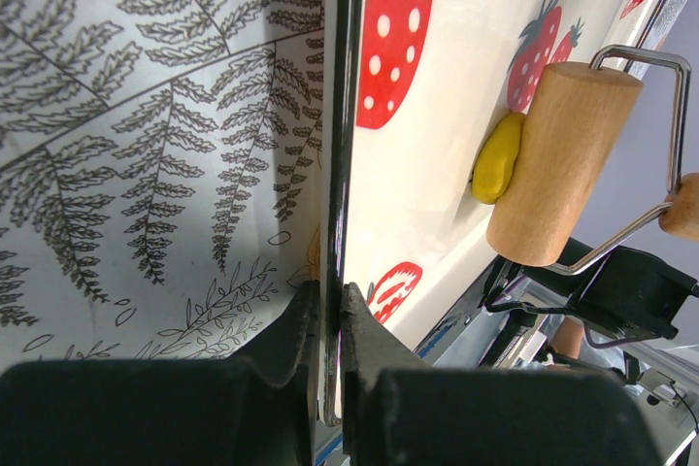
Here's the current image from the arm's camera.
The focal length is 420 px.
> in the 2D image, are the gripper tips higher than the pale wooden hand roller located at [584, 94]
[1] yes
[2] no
[2]
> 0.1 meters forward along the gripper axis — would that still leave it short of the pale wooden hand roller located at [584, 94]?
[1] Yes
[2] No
[2]
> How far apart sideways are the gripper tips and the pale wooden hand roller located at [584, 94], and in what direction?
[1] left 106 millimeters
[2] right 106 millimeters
[2]
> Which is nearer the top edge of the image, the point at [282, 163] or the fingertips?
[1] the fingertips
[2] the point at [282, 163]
[2]
